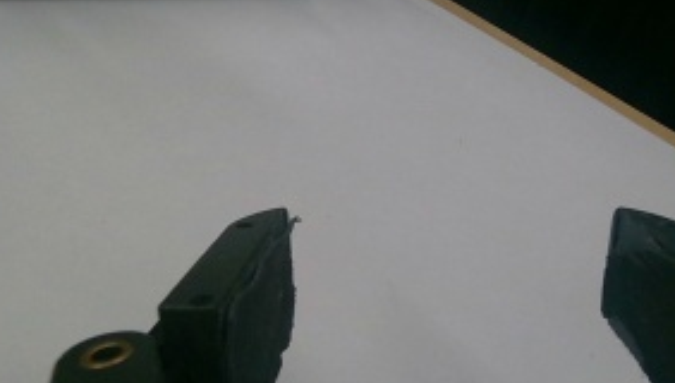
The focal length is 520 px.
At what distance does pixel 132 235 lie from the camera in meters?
0.192

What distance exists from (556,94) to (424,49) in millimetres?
111

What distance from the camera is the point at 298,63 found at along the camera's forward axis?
32.8 cm

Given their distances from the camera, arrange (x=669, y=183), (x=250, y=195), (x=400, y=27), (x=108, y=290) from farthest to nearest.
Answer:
(x=400, y=27) → (x=669, y=183) → (x=250, y=195) → (x=108, y=290)

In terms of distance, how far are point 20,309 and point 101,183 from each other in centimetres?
6.1

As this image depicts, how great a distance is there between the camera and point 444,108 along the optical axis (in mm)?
329

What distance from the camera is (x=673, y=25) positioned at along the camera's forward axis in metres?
1.472

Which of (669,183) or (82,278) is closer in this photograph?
(82,278)

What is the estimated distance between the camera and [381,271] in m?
0.204

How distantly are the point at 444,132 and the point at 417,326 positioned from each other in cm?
14.9

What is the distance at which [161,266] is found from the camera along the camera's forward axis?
0.602 ft

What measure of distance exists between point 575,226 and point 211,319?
0.784 ft

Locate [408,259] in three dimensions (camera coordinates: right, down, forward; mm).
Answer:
(30, 28, 212)

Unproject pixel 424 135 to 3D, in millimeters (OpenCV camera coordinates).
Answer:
(51, -32, 297)

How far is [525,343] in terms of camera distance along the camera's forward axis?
190 mm

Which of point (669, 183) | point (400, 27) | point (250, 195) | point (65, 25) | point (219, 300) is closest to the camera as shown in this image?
point (219, 300)

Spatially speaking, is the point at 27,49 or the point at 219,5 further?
the point at 219,5

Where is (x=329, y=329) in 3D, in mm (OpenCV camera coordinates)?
(-2, 47, 177)

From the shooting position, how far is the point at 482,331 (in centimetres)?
19.1

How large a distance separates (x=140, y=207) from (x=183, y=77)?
0.334ft

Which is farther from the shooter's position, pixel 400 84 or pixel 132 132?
pixel 400 84

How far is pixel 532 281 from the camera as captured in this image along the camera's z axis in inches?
8.60

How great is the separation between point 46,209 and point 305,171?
0.101 meters
